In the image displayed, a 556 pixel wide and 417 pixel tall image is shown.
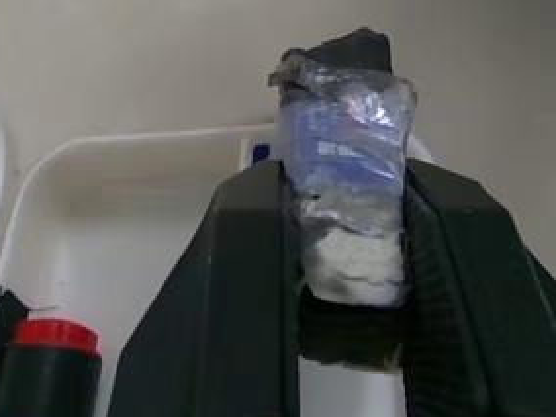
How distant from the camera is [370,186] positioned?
0.285 ft

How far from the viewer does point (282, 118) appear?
9.5 cm

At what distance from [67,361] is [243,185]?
8.6 centimetres

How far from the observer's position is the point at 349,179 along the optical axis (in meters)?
0.087

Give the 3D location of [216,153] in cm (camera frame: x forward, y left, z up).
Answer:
(17.5, 1.4, 1.3)

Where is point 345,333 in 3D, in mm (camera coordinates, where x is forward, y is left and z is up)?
(85, -7, -13)

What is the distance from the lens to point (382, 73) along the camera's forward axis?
9.6 centimetres

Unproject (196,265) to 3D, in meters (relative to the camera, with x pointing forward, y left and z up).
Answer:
(0.076, 0.008, -0.005)

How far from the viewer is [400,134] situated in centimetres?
9.2

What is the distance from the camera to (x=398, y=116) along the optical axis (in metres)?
0.093

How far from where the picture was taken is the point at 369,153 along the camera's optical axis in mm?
89

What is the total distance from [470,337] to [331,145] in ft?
0.101

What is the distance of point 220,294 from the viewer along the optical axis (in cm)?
7.0

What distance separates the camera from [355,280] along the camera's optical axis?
0.081 meters

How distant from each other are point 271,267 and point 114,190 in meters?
0.120
